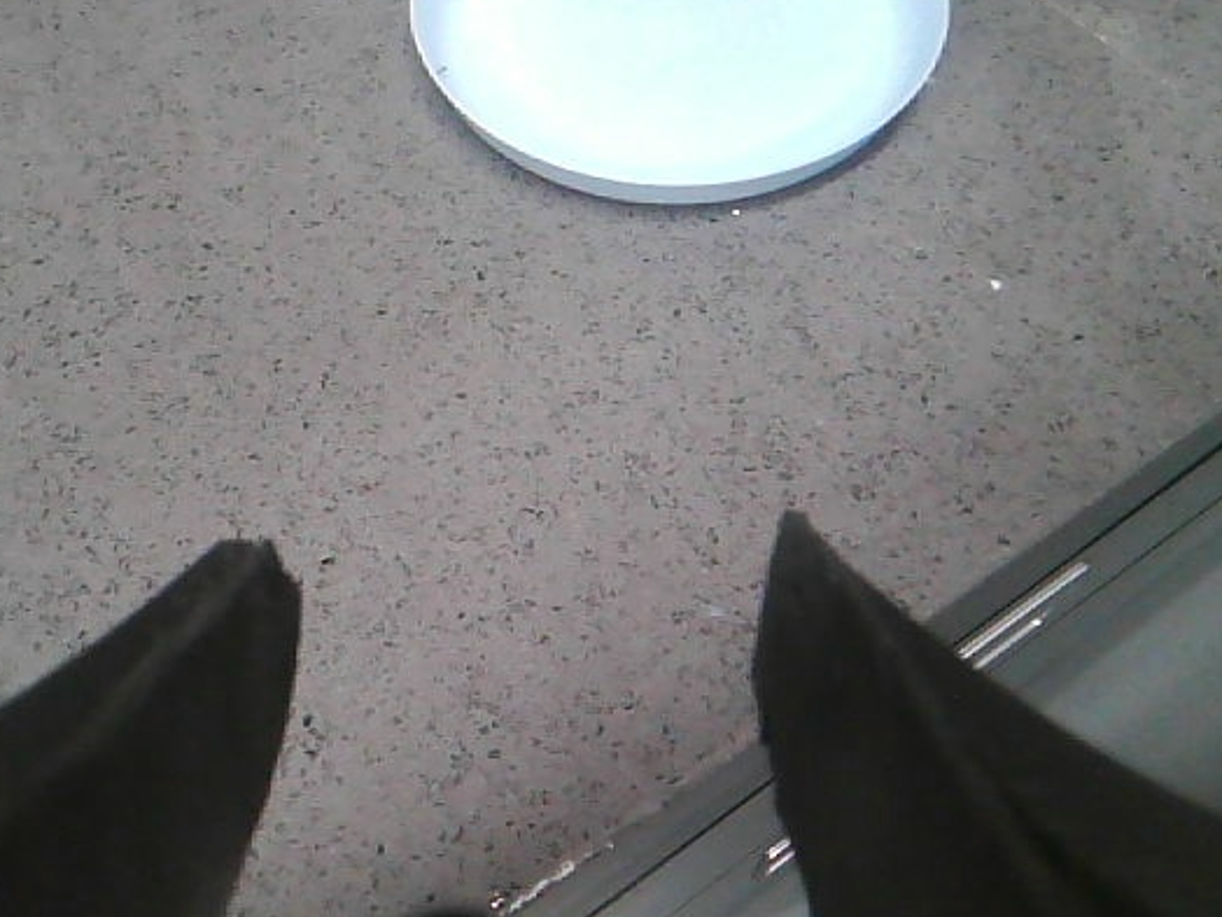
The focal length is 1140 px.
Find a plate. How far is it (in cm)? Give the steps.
Pixel: (661, 29)
Opposite edges: (413, 29), (945, 29)
Size in the image = 945 - 413 = 532 px
True size ~ 17.8 cm
Distance from the camera = focal length * true size / size in the image = 1140 * 17.8 / 532 = 38.1 cm
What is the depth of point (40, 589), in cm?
30.4
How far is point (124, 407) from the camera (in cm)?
33.5
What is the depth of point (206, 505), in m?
0.316
